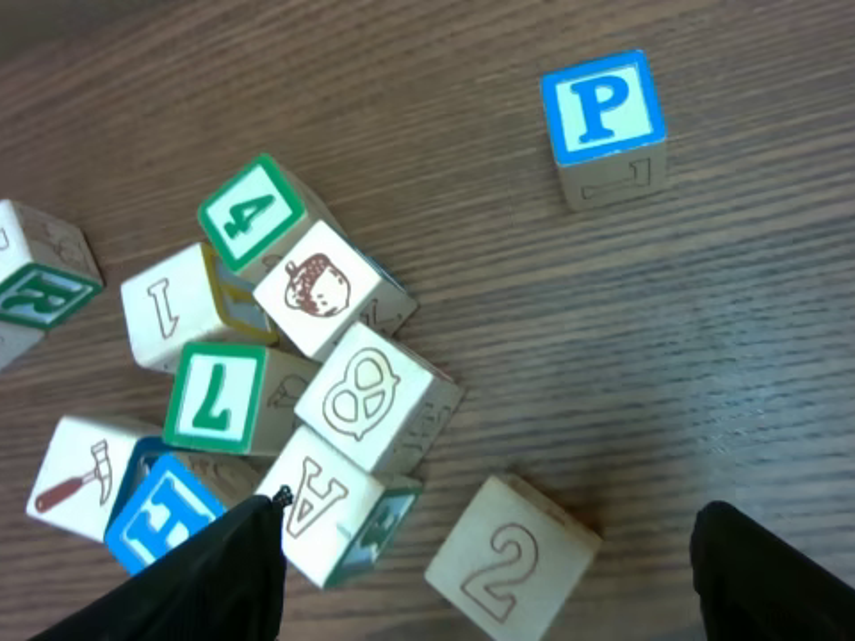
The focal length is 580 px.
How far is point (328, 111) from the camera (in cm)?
21.8
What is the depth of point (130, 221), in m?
0.228
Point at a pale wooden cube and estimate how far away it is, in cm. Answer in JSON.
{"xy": [513, 559], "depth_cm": 13.3}
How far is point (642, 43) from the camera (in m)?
0.194
